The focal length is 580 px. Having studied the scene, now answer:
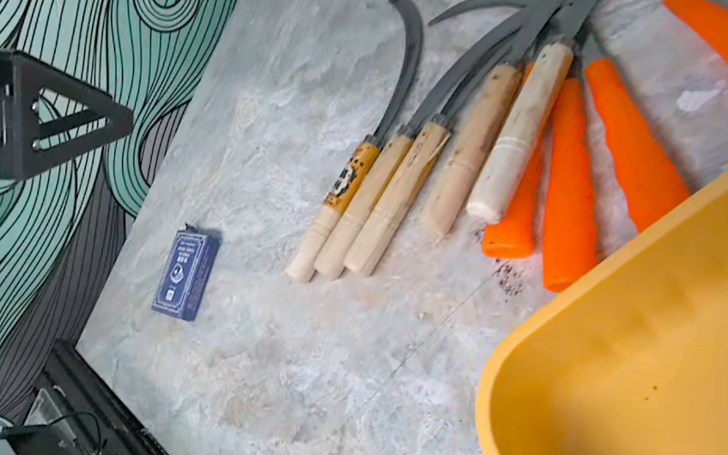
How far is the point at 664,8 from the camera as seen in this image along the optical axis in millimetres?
462

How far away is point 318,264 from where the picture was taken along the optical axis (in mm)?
505

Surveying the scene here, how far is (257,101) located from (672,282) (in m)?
0.454

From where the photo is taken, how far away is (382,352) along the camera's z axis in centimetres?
46.9

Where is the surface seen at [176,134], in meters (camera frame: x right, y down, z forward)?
(-0.253, -0.119, 0.753)

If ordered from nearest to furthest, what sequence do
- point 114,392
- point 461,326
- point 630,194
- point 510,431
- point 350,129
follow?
point 510,431 < point 630,194 < point 461,326 < point 350,129 < point 114,392

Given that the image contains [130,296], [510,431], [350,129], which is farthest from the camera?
[130,296]

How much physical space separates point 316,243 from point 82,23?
1.429 ft

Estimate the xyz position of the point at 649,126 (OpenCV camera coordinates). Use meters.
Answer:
(0.171, -0.058, 0.435)

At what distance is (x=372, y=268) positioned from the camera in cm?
48.9

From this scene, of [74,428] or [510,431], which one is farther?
[74,428]

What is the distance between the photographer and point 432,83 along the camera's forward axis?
547 mm

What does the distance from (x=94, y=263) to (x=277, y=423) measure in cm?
42.5

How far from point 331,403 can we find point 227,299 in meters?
0.168

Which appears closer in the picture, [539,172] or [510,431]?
[510,431]

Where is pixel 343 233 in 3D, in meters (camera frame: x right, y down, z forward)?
(-0.021, 0.005, 0.504)

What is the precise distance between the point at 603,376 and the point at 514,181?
124 mm

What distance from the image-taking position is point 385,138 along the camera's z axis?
0.543m

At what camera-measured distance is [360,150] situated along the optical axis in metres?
0.533

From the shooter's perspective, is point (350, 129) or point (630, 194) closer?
point (630, 194)

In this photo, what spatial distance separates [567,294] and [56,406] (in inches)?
24.69

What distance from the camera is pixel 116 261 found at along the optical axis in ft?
2.369

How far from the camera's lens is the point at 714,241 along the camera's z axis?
13.66 inches
